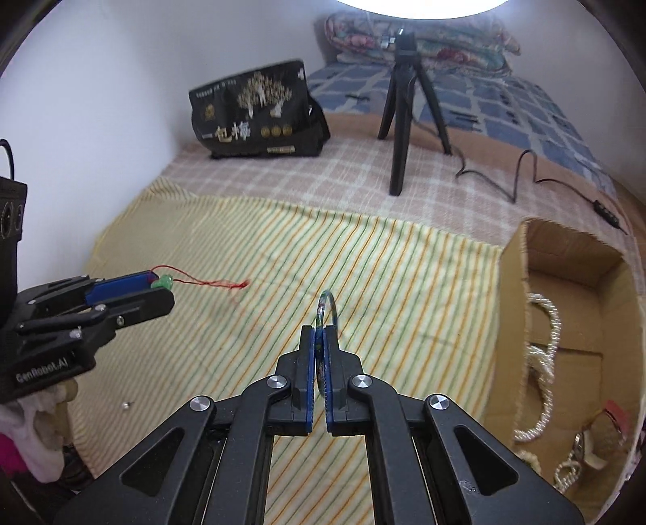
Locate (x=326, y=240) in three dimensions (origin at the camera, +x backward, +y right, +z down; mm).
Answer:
(-254, 8, -29)

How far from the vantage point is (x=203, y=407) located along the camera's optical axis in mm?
63

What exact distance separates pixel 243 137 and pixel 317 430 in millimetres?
405

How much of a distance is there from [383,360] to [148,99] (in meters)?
0.616

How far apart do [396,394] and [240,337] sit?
0.175 meters

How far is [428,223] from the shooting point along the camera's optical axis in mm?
240

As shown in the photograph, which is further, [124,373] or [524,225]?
[124,373]

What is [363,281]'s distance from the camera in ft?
0.726

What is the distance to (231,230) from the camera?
289 millimetres

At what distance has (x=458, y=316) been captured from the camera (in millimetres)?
184

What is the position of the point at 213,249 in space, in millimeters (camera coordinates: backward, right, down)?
(-279, -125, -22)

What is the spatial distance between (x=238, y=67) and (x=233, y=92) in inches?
13.79

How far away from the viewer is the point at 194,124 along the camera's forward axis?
0.358 m

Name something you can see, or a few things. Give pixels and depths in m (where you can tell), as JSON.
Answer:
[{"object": "thin blue bangle", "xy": [328, 309]}, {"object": "black tripod", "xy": [404, 121], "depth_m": 0.234}, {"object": "black snack bag", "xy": [254, 111], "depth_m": 0.318}, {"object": "open cardboard box", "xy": [513, 283], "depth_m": 0.146}, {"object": "pearly rope necklace", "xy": [543, 364]}, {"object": "cable", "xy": [517, 172]}]

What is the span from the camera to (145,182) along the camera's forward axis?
42.7 cm

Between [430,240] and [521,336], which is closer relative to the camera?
[521,336]

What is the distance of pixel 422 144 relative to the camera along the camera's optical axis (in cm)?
32.3

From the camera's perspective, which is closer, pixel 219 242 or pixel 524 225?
pixel 524 225
